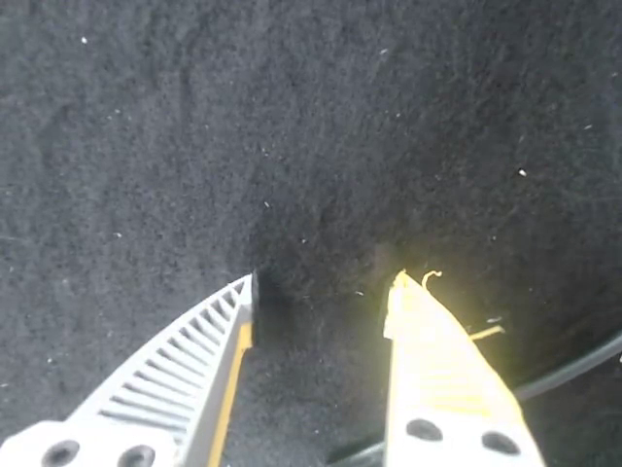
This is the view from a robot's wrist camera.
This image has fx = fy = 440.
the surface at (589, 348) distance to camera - 4.8 inches.
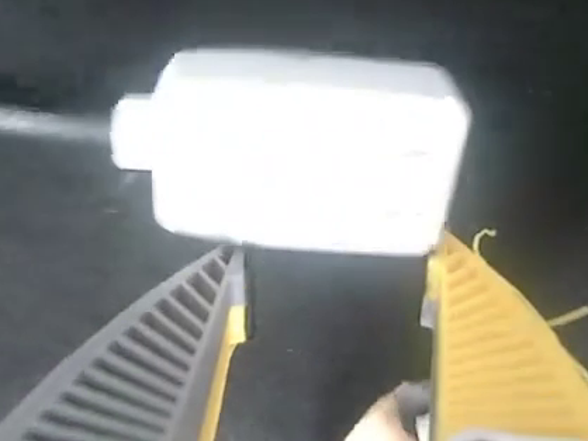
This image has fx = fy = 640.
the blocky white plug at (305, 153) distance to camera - 4.2 inches.
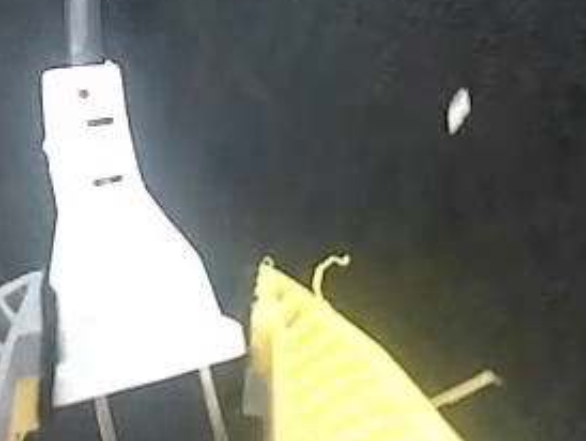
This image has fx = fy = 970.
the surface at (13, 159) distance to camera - 5.0 inches.
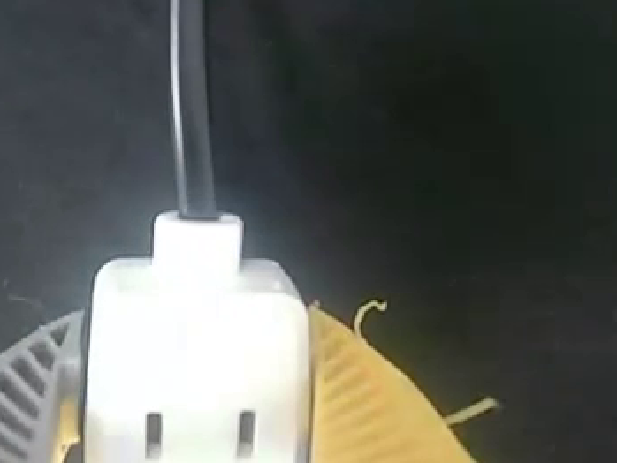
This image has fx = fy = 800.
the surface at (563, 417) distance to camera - 6.5 inches.
